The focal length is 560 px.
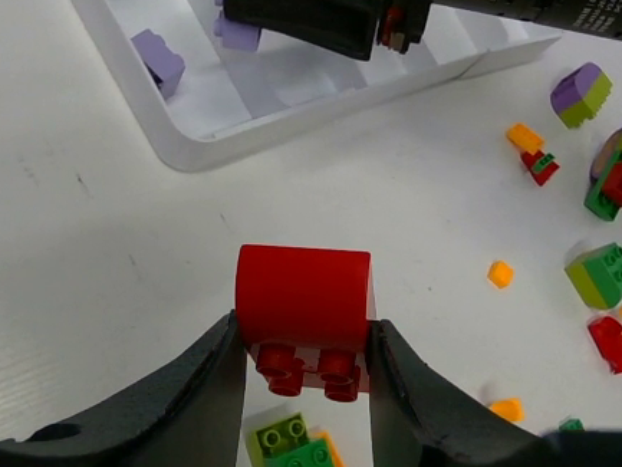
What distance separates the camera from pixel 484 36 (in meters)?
0.525

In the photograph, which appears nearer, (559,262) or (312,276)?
(312,276)

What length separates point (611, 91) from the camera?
637 mm

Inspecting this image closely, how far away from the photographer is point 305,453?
0.974ft

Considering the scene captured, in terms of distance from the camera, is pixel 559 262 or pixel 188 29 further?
pixel 559 262

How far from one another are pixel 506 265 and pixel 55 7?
1.222 feet

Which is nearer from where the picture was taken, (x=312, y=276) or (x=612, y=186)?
(x=312, y=276)

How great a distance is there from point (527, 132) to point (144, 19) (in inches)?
13.39

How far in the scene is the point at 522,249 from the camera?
18.96 inches

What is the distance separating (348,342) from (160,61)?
0.265 m

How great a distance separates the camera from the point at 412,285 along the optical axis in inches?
16.33

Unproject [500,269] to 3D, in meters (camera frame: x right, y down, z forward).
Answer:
(0.154, 0.029, 0.451)

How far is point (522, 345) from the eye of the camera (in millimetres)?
444

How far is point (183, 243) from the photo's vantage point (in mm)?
346

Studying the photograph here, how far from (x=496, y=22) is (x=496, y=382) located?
32.1cm

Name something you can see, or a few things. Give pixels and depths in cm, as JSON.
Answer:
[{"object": "red brick", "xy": [305, 298], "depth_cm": 13.0}]

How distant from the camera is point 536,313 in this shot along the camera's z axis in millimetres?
464

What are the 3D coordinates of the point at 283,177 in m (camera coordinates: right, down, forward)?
(-0.019, -0.039, 0.395)
